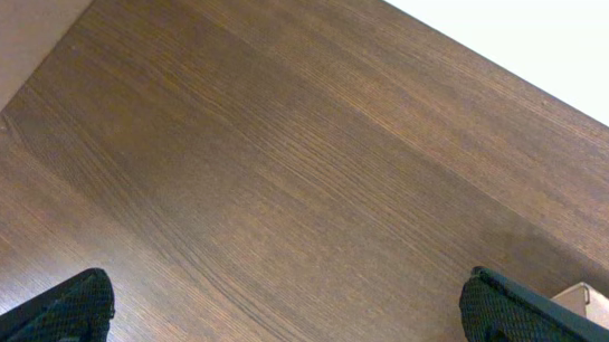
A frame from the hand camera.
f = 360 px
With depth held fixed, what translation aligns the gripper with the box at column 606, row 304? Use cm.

30.4 cm to the right and 21.1 cm down

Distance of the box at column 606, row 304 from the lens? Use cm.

approximately 35.0 cm

